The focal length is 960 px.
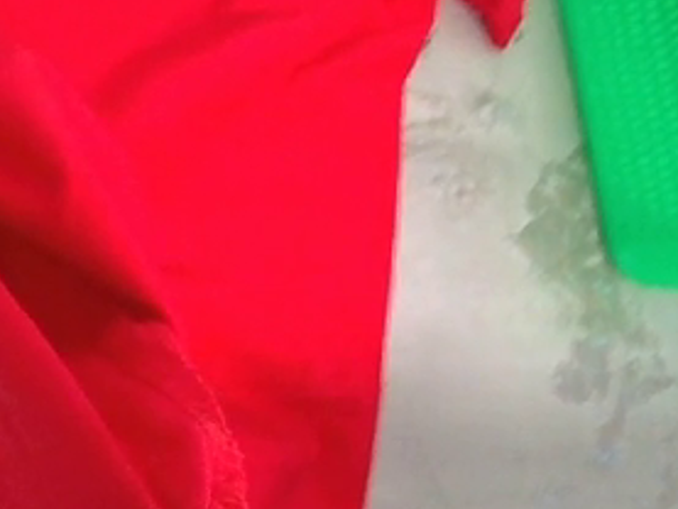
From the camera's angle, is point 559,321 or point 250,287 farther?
point 559,321

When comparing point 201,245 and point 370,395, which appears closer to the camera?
point 201,245

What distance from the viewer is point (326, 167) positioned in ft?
1.504

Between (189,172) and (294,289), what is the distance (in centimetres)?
7.4

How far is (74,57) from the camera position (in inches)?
14.50

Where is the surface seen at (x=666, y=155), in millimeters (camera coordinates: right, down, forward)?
(186, -58, 587)

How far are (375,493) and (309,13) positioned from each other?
0.231m

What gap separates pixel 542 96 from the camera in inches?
24.47

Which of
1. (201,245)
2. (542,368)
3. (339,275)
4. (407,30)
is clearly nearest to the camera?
(201,245)

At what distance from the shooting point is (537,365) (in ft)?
1.876

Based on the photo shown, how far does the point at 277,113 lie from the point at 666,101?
0.841ft

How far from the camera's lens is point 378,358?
1.528 ft

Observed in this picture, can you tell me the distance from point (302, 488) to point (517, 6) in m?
0.322

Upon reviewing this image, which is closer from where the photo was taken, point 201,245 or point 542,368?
point 201,245

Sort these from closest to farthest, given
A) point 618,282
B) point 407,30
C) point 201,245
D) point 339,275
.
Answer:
point 201,245, point 339,275, point 407,30, point 618,282

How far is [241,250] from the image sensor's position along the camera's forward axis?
16.34 inches

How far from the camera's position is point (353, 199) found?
1.536 feet

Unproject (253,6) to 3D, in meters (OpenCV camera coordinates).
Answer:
(-0.040, -0.114, 0.437)

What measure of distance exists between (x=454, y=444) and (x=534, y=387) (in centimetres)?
7.9

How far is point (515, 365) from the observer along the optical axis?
0.557 m

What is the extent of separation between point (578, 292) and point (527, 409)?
9.3 cm

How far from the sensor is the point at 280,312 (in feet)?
1.398

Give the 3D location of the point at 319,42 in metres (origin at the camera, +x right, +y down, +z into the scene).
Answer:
(-0.010, -0.102, 0.463)
